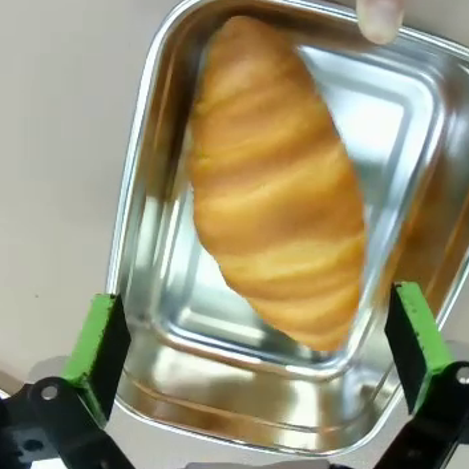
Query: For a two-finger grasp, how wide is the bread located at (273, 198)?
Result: Around 6.0 centimeters
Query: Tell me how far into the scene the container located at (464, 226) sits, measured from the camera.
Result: Around 16.4 centimeters
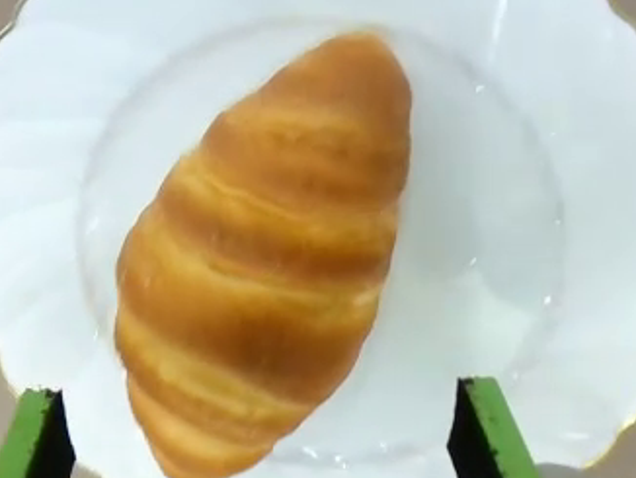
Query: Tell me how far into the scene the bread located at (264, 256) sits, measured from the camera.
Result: Around 16.2 centimeters
